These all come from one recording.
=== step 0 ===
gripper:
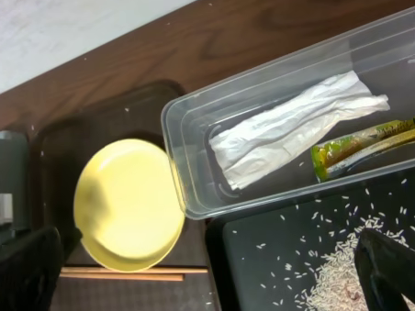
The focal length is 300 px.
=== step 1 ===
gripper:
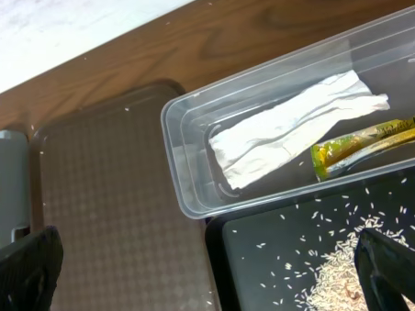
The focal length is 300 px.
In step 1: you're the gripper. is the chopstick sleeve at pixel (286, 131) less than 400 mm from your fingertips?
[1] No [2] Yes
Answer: [2]
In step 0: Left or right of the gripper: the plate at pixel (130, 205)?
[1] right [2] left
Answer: [2]
